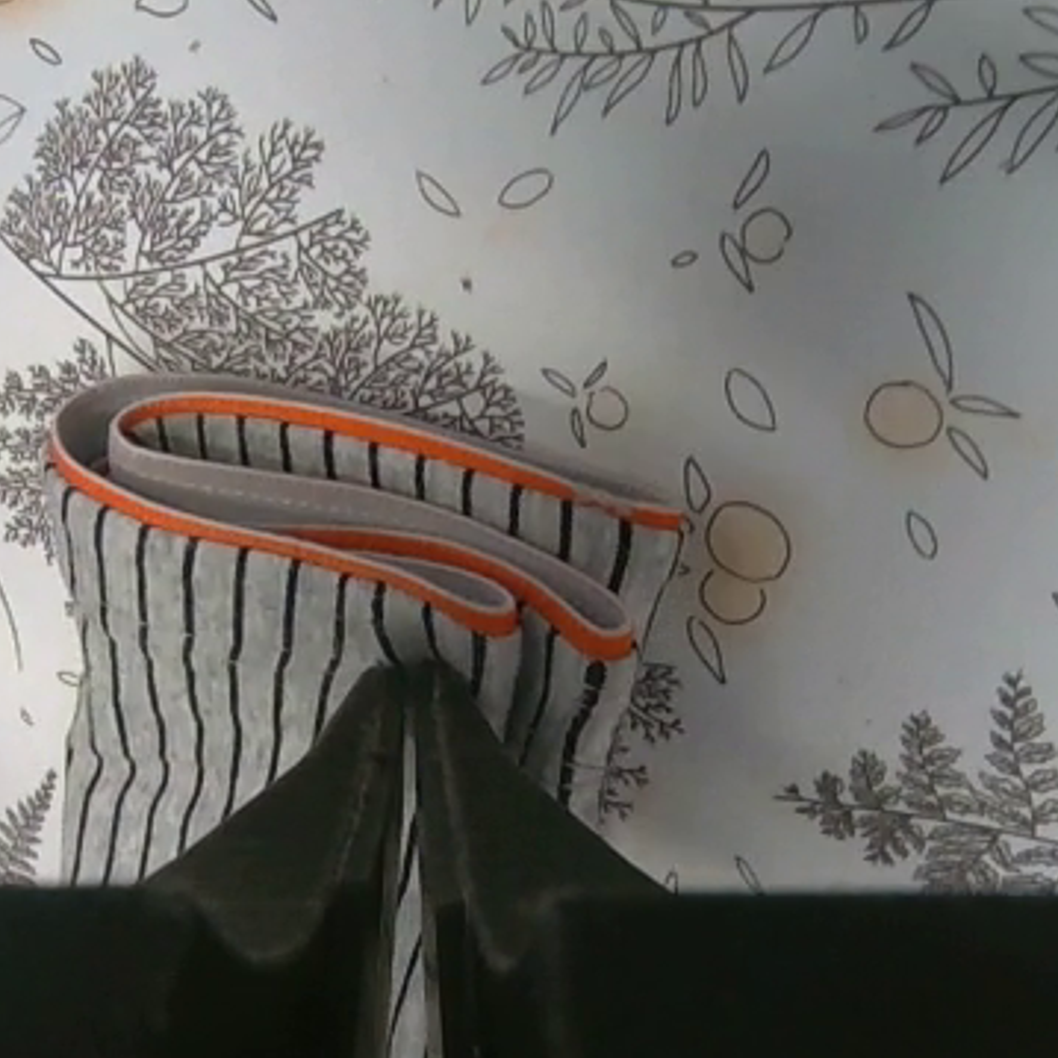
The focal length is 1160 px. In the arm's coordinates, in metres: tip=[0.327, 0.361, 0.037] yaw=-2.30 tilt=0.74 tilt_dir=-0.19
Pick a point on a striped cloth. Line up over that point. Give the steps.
Striped cloth: at (263, 543)
Going straight down, the gripper lands at: (408, 692)
Offset right in the image ~ -0.019 m
Offset up in the image ~ 0.018 m
Image right, in the arm's axes = (cos(yaw), sin(yaw)) = (cos(-2.30), sin(-2.30)) = (-0.666, -0.746)
Image up, in the arm's axes = (-sin(yaw), cos(yaw)) = (0.746, -0.666)
Move = offset right * image right + offset up * image up = -0.019 * (-0.666, -0.746) + 0.018 * (0.746, -0.666) = (0.026, 0.002) m
Target = tip + move = (0.327, 0.361) + (0.026, 0.002) = (0.353, 0.363) m
Length of the move = sqrt(0.026**2 + 0.002**2) = 0.026 m
Lined up before moving (within 0.02 m)? 0.026 >= 0.02, so no
